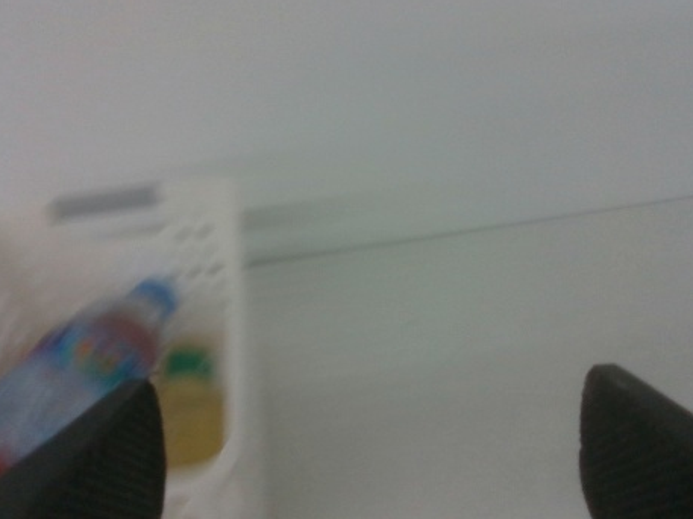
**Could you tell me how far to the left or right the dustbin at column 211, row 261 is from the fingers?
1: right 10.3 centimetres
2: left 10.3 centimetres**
2

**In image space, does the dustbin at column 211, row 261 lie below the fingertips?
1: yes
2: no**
2

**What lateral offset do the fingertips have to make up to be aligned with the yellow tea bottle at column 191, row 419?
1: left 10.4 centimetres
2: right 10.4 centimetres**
1

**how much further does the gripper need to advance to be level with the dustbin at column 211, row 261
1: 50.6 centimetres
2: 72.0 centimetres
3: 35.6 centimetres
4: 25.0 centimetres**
3

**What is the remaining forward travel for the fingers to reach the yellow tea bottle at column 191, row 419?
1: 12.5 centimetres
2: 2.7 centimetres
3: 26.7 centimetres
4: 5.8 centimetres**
3

